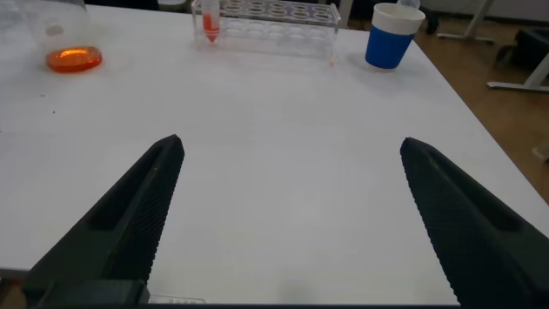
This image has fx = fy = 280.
Query: How far back from the lens is the spot at (136, 17)? No need to be exact.
Result: Roughly 0.58 m from the viewpoint.
Query: Camera-to-spot at (58, 143) range? No need to be exact.
Result: I'd estimate 0.30 m.
Query: Estimate how far from the lens the spot at (516, 126) is. No need to be exact.
Result: Looks like 1.71 m.
Query: Tell me how far it is between the spot at (58, 143) and the spot at (490, 177). No need to be exact.
Result: Around 0.48 m.
Query: What's the depth to the spot at (490, 177)? No need to be exact.
Result: 0.32 m.
